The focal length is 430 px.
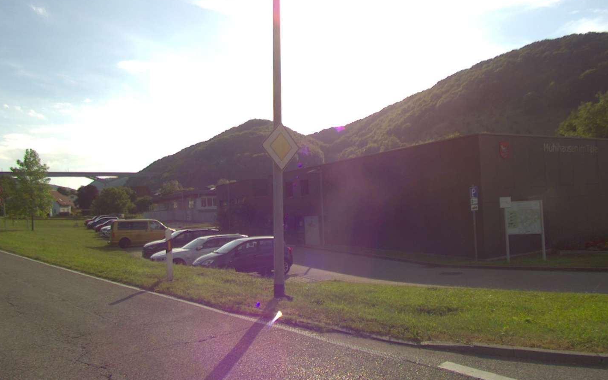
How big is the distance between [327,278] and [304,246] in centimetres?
1258

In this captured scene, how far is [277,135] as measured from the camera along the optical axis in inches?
289

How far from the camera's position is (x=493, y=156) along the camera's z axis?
20.3m

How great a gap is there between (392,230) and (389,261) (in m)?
4.84

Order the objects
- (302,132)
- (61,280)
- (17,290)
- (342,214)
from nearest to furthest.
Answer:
(302,132) → (17,290) → (61,280) → (342,214)

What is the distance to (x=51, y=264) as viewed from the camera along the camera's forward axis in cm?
1204

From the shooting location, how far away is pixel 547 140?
22.6m

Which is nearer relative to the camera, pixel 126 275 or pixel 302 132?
pixel 302 132

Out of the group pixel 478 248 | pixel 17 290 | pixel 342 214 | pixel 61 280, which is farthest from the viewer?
pixel 342 214

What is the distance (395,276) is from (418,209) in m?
8.28

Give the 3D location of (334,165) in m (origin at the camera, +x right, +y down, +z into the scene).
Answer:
(2.05, -1.59, 29.39)

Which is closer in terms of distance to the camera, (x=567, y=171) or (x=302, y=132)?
(x=302, y=132)

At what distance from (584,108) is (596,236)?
143 feet

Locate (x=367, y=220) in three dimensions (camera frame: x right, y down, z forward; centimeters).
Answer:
(396, 186, 2682)

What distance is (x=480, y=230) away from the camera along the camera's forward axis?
65.2 feet

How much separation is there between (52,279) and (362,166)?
67.3 ft

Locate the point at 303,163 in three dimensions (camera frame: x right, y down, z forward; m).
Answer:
(-0.01, -0.44, 7.30)

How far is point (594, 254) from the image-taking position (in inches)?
695

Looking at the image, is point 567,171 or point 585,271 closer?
point 585,271

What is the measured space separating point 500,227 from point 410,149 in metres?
6.05

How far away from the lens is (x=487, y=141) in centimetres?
2009

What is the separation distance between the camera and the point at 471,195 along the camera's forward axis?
2025cm

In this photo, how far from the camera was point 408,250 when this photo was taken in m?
23.8
